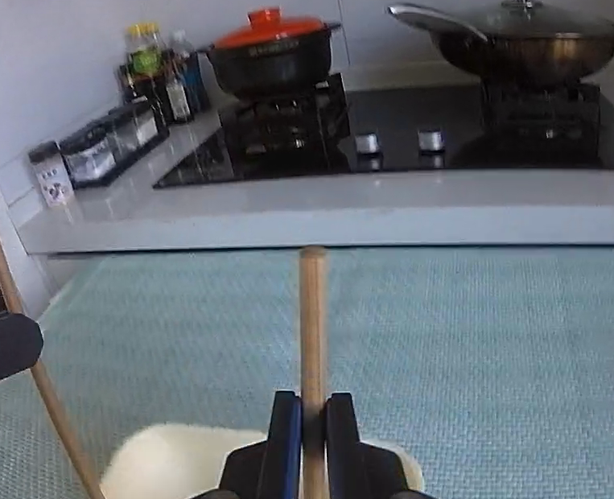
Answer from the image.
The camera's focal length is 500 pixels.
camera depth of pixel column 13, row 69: 719 millimetres
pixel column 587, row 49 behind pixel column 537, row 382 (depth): 191 millimetres
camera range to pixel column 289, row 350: 469 millimetres
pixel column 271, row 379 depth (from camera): 442 millimetres
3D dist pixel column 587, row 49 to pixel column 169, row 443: 680 millimetres
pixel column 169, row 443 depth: 244 millimetres
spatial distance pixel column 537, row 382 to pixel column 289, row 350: 232 millimetres
